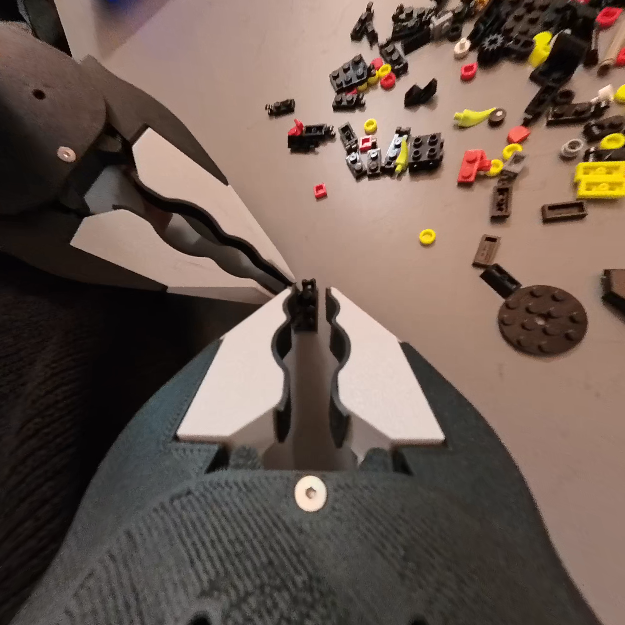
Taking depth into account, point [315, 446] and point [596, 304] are 15.0cm apart.
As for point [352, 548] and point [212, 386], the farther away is point [212, 386].
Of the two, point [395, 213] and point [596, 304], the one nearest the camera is point [596, 304].
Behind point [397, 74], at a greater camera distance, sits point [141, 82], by 10.1cm.
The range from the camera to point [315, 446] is 14.7cm.
